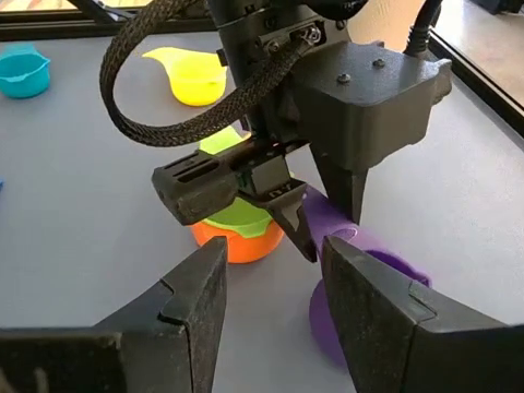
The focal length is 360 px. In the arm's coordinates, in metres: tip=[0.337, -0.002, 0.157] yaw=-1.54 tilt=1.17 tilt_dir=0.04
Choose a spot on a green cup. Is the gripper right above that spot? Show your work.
Green cup: pixel (234, 218)
Going straight down, the gripper lands: below the picture
Offset right in the picture ≈ -0.023 m
Offset up in the picture ≈ 0.101 m
Picture right, in the arm's axes = (cos(yaw), sin(yaw)) = (cos(-1.54), sin(-1.54)) = (0.031, -1.000)
Picture up, in the arm's axes = (-sin(yaw), cos(yaw)) = (1.000, 0.031)
Move = offset right × picture right + offset up × picture up = -0.023 × (0.031, -1.000) + 0.101 × (1.000, 0.031) = (0.100, 0.026) m
New position = tip + move = (0.337, -0.002) + (0.100, 0.026) = (0.437, 0.024) m
Distance to move = √(0.100² + 0.026²) = 0.103 m
Lined up (within 0.02 m)? 0.103 ≥ 0.02, so no
